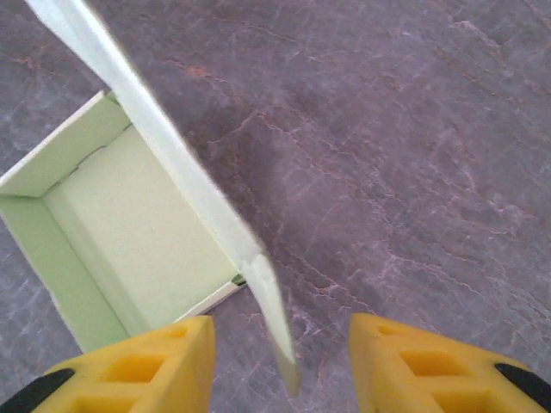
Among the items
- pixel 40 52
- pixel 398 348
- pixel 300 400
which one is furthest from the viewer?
pixel 40 52

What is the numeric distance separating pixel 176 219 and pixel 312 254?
10.3 cm

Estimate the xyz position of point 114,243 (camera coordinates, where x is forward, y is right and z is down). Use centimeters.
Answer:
(25.2, -12.3, 3.0)

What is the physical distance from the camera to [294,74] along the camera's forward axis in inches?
10.16

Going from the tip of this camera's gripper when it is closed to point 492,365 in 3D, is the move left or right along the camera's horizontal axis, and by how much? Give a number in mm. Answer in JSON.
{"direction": "right", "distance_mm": 40}

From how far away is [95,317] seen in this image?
0.231 m

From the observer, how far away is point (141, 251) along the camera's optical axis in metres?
0.249

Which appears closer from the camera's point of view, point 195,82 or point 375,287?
point 375,287

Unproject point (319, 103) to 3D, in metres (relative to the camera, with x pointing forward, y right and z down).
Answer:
(0.252, 0.031, -0.075)

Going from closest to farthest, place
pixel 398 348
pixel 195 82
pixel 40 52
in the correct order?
pixel 398 348 → pixel 195 82 → pixel 40 52

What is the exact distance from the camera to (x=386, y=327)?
8.2 cm

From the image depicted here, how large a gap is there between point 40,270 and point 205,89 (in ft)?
0.568

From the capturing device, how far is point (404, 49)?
25.1cm

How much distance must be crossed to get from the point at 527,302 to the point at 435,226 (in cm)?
7.3

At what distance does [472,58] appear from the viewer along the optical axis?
0.800 ft

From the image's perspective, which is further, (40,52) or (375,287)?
(40,52)

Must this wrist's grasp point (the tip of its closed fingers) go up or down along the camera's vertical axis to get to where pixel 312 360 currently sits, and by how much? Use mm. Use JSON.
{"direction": "down", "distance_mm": 71}

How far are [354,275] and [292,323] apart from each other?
54 millimetres

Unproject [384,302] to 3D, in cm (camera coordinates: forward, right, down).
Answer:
(22.6, 7.1, 6.6)

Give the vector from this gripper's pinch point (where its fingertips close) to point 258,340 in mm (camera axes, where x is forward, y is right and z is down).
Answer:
(138, -14, 59)

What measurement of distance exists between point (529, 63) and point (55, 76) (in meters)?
0.372

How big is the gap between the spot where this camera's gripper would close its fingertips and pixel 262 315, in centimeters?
14.7

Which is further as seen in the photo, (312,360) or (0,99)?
(0,99)

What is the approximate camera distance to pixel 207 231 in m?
0.245

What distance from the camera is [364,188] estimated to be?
0.239 meters

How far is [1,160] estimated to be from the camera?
276 mm
